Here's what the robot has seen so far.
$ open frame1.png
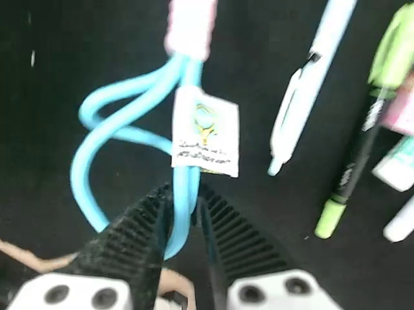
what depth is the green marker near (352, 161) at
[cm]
~17.5 cm

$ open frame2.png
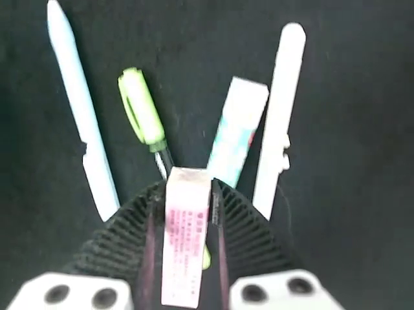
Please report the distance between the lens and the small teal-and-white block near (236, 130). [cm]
~17.0 cm

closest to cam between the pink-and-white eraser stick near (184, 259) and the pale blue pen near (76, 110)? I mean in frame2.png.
the pink-and-white eraser stick

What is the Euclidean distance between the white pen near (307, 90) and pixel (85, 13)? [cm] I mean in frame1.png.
~12.3 cm

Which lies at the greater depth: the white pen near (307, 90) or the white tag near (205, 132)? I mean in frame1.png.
the white pen

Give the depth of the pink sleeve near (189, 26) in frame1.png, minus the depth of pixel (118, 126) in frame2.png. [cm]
-6.7 cm

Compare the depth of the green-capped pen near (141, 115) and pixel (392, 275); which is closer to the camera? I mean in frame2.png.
the green-capped pen near (141, 115)

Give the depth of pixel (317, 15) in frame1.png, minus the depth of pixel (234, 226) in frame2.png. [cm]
5.1 cm

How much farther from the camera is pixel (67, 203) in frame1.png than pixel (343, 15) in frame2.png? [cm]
3.0 cm

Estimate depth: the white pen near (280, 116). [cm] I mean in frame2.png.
~17.5 cm

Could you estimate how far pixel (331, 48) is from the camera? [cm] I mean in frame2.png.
~16.5 cm

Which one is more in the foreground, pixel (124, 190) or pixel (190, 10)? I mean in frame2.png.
pixel (190, 10)

